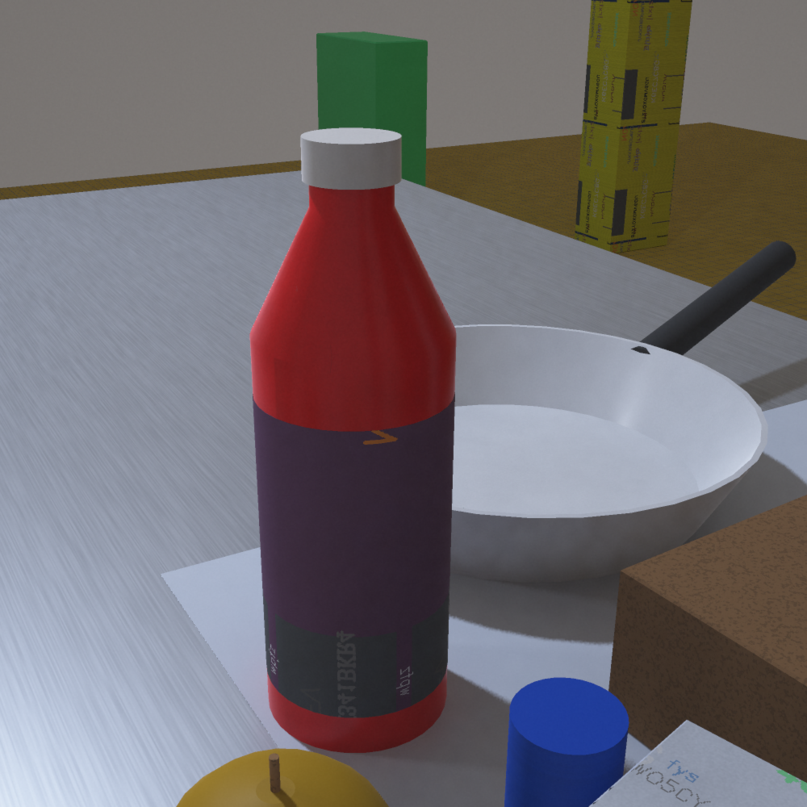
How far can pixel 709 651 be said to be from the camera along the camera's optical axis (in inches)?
13.24

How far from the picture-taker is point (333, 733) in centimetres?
36.6

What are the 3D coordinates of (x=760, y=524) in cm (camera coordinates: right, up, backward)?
(13.0, -4.4, -39.1)

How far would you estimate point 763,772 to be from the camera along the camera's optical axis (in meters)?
0.238

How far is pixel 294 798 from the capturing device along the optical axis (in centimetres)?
26.4

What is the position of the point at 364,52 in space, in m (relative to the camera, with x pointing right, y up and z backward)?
(-0.127, 1.141, -3.496)

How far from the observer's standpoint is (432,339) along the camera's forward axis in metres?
0.325

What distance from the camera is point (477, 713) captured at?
1.273ft

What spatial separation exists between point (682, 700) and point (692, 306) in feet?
1.148

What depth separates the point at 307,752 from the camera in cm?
28.6

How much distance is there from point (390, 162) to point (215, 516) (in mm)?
257

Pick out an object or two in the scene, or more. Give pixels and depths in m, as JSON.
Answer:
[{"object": "pan", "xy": [597, 439], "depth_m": 0.596}]

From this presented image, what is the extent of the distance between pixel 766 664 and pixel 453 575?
177 millimetres

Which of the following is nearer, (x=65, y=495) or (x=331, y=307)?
(x=331, y=307)

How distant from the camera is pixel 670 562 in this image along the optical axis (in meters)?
0.367

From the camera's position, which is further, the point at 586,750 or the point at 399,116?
the point at 399,116

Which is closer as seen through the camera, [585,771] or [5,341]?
[585,771]

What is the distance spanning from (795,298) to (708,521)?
286.2 cm
